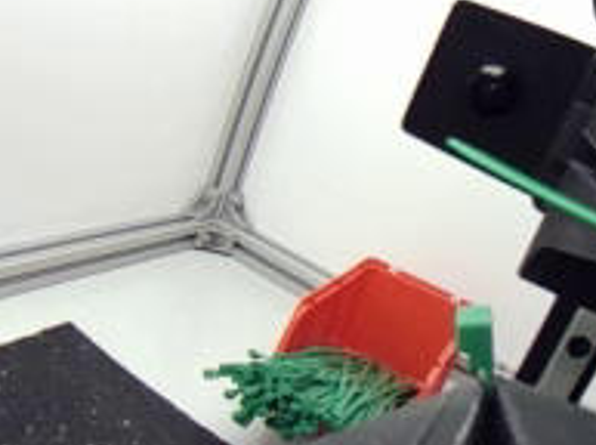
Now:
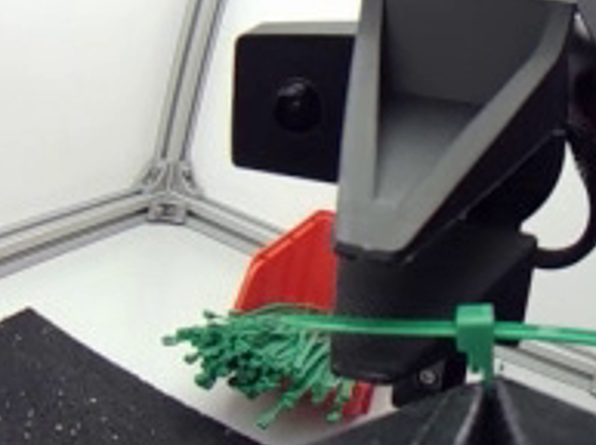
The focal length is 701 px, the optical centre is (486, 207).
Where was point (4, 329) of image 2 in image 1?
[42, 340]
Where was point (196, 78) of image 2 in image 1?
[257, 110]
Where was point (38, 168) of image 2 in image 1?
[91, 183]
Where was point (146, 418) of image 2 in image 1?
out of view
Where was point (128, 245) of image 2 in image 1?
[172, 270]
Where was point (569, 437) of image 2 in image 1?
on the gripper
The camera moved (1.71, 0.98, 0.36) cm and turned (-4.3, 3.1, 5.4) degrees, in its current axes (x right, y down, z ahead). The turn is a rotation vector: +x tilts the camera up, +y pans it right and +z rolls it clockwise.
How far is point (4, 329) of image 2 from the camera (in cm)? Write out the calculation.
In image 1: (42, 340)
Lens distortion: too large to triangulate
Depth by eye ≈ 53.4 cm
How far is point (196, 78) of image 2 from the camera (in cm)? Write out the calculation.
In image 1: (257, 110)
Lens distortion: too large to triangulate
Depth by eye ≈ 90.1 cm
